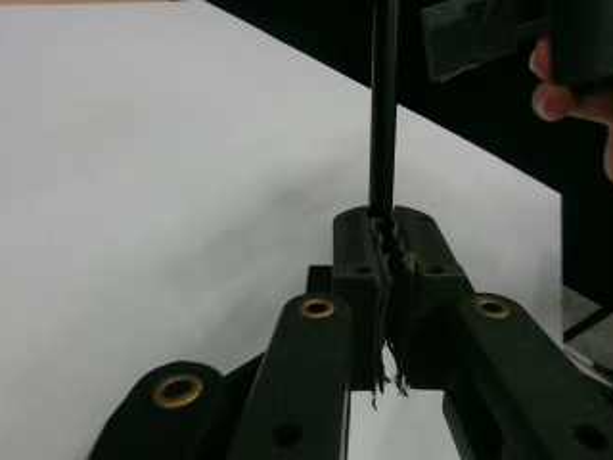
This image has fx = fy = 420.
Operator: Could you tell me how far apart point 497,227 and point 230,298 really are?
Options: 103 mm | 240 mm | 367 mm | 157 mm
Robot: 240 mm
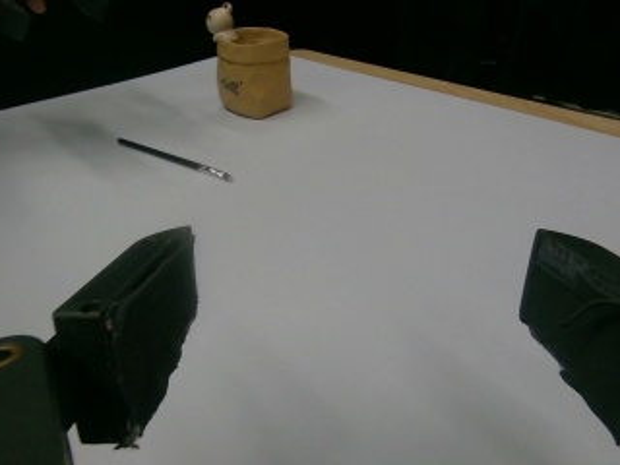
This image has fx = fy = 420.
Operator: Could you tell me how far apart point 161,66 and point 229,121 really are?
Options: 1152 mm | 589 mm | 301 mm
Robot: 301 mm
